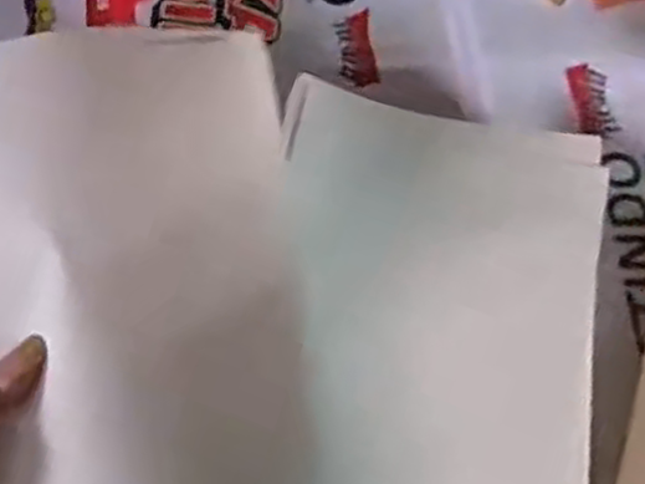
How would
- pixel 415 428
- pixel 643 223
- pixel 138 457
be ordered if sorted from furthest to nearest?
1. pixel 643 223
2. pixel 415 428
3. pixel 138 457

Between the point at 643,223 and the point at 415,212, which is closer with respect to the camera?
the point at 415,212

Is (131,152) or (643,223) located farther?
(643,223)

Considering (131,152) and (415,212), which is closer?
(131,152)

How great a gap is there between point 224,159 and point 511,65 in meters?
0.283

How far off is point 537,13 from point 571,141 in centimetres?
14.8

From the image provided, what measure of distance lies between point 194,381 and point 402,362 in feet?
0.449

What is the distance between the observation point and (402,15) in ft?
1.866

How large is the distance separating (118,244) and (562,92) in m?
0.340

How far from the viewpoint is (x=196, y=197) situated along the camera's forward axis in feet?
1.121

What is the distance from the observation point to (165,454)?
0.326m

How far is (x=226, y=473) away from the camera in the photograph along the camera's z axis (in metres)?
0.333

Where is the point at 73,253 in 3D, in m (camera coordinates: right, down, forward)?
(-0.097, 0.005, 0.327)

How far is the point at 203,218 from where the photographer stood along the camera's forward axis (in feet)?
1.122

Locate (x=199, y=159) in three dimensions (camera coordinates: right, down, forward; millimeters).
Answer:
(-49, -33, 343)

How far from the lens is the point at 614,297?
0.544 meters

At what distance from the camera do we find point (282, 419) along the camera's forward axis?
347mm

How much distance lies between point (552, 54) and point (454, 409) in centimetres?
25.5

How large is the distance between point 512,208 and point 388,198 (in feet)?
0.195

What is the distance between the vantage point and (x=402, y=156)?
18.27 inches

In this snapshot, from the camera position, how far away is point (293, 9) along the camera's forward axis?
0.553 metres

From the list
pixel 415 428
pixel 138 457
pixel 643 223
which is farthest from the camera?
pixel 643 223

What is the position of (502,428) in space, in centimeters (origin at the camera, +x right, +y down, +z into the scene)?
(7.7, 8.5, 43.6)
